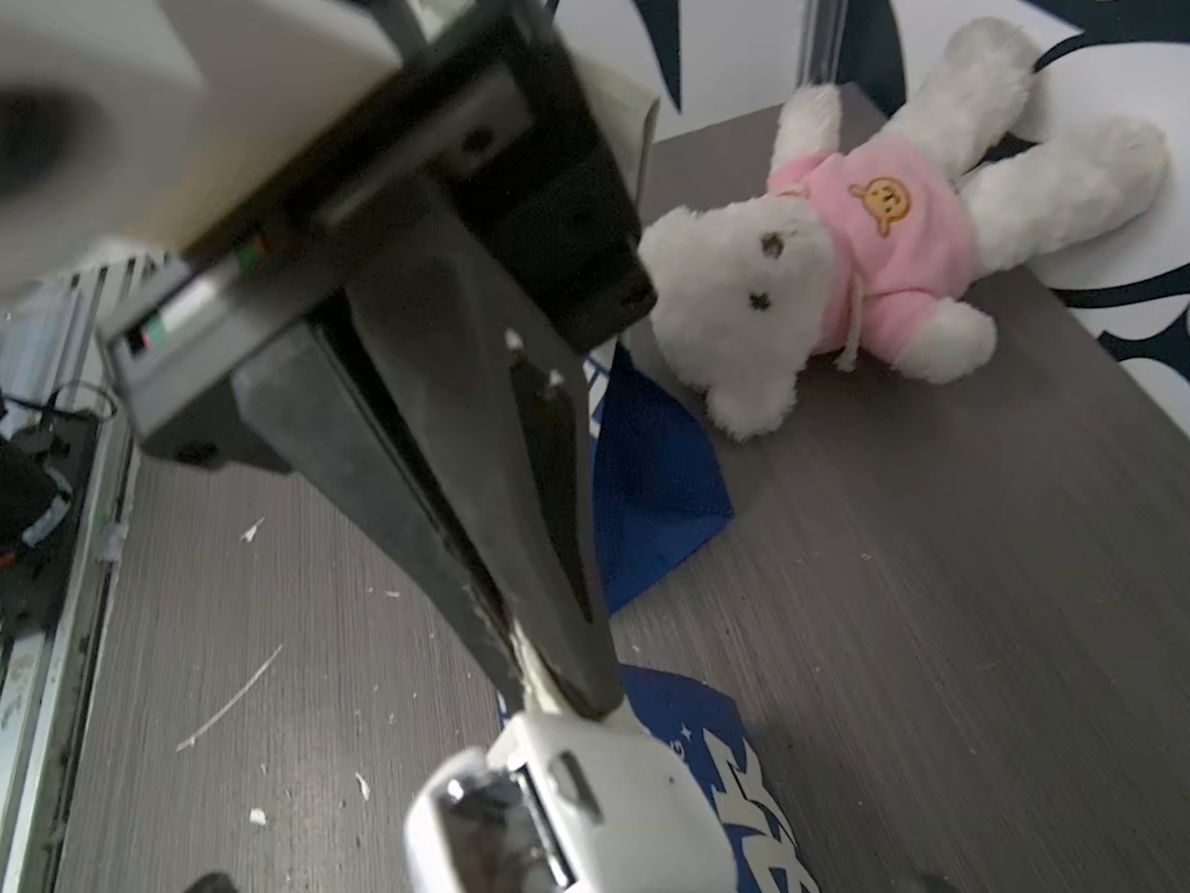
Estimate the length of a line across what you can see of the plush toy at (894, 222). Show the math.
Real size ≈ 29.8 cm
Endpoints: (707, 396), (1027, 100)
Size in pixels = √((1027 - 707)² + (396 - 100)²) = 436 px
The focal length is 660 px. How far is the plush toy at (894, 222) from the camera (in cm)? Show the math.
Distance from the camera = focal length × real size / size in pixels = 660 × 29.8 / 436 = 45.1 cm
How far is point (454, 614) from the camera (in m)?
0.12
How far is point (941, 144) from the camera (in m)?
0.45
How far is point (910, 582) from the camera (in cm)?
38.5
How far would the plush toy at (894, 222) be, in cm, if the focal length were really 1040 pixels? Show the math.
Distance from the camera = focal length × real size / size in pixels = 1040 × 29.8 / 436 = 71.1 cm
